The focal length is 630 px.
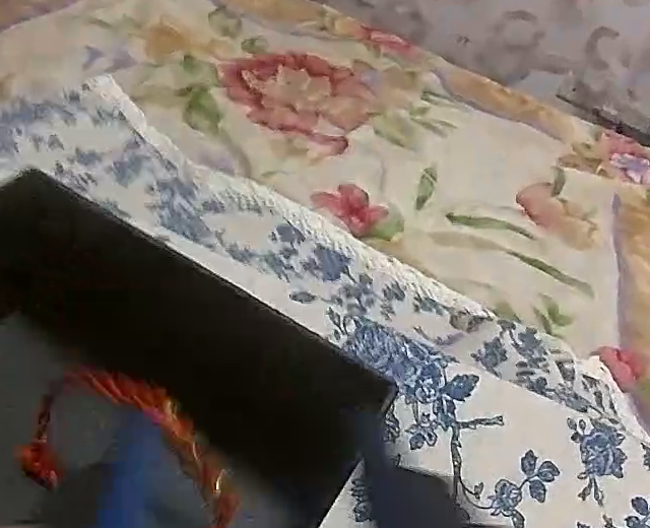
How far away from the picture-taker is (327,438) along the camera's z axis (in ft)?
0.54

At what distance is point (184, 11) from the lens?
106.6 centimetres

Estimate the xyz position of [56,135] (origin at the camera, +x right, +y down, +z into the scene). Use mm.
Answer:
(-268, -131, 580)

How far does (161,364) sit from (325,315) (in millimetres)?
78

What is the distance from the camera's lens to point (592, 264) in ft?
2.76

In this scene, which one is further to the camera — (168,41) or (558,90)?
(558,90)

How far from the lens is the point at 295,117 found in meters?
0.92

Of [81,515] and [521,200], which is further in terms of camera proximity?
[521,200]

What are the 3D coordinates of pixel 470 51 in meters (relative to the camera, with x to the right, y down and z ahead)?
(0.473, -0.670, 1.872)

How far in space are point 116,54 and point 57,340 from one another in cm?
81.4

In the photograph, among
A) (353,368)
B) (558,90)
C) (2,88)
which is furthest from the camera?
(558,90)

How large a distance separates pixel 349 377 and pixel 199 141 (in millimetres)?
689

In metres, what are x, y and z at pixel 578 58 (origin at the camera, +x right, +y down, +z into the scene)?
(0.805, -0.636, 1.773)

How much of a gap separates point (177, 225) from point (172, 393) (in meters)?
0.41

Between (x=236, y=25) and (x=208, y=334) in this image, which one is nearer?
(x=208, y=334)

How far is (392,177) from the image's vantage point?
86.7 cm

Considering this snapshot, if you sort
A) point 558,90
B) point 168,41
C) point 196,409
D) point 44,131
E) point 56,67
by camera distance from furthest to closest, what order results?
point 558,90
point 168,41
point 56,67
point 44,131
point 196,409

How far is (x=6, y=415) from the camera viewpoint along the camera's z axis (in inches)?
6.79

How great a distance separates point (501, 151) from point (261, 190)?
18.98 inches

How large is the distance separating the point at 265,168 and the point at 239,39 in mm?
413

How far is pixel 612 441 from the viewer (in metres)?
0.23

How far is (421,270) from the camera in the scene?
2.407 feet

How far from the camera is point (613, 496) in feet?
0.70
